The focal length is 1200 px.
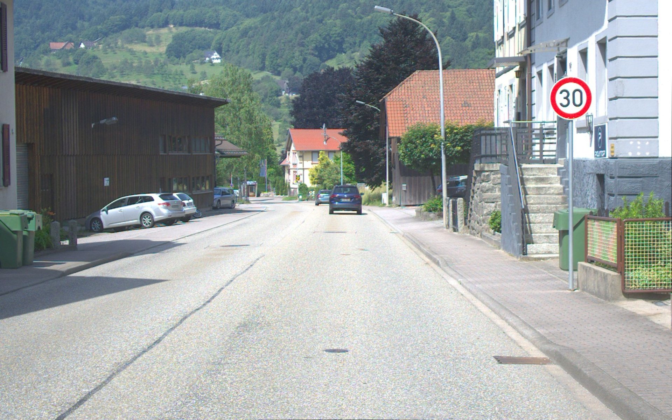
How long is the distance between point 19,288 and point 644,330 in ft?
34.8

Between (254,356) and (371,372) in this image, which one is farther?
(254,356)

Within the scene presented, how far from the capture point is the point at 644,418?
769 centimetres

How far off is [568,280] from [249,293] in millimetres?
5054

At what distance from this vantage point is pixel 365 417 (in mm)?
8004

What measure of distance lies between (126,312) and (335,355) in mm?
4375

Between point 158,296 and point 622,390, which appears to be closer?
point 622,390

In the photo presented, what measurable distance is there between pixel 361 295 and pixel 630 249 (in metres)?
4.02

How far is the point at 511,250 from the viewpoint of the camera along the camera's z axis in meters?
26.1

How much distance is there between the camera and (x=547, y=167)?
25.4 metres

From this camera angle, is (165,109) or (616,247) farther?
(165,109)

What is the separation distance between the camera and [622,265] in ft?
49.7

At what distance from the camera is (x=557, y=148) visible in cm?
2836

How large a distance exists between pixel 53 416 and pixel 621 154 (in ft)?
48.9

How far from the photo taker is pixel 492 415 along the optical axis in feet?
26.7

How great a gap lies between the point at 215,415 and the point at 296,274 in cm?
1268

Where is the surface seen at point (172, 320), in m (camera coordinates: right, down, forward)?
(-1.81, 1.28, 13.39)

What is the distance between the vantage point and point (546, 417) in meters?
8.16

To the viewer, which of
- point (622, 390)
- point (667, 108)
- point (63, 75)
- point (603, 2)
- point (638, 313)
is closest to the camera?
point (622, 390)

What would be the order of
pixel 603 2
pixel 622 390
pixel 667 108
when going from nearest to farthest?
pixel 622 390 → pixel 667 108 → pixel 603 2

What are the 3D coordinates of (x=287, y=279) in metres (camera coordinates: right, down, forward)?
(-0.74, 1.19, 19.40)

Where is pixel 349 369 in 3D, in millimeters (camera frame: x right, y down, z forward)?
(128, 1369, 10119)

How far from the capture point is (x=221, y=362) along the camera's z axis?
1043cm
